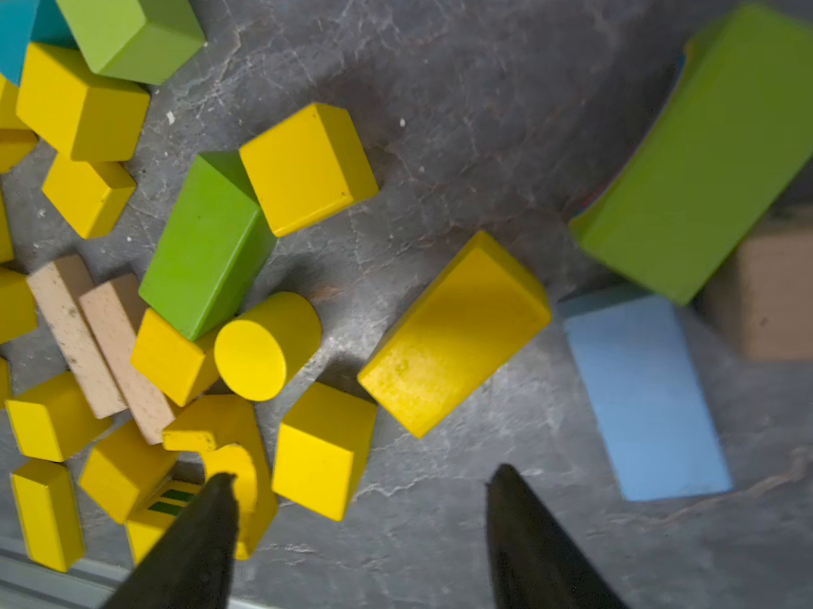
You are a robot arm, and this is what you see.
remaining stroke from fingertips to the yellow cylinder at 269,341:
2 inches
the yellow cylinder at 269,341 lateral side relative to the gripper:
Left
